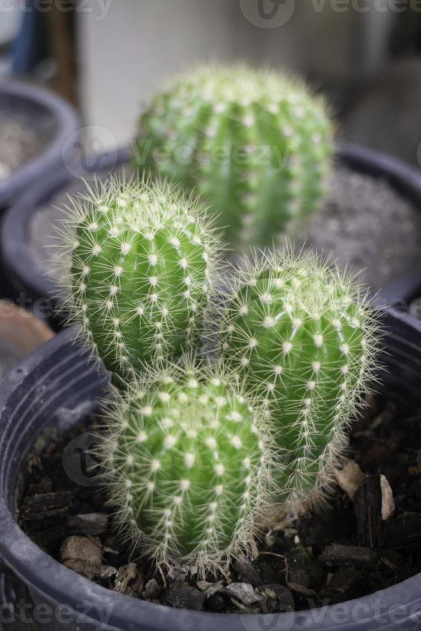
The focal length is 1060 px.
- I'm about to grab the cactus @ (300, 358). How wide is it?
- 4.4 centimetres
- Give me a length estimate for the wood chip @ (386, 499).
- 1.5 centimetres
- Give the true size of the cactus @ (300, 358) along its longest axis.
- 7.5 centimetres
- distance the cactus @ (300, 358) and the wood chip @ (386, 499)
- 7.0 centimetres
- What depth does the camera see the wood chip @ (386, 499) at?
- 35.2 centimetres
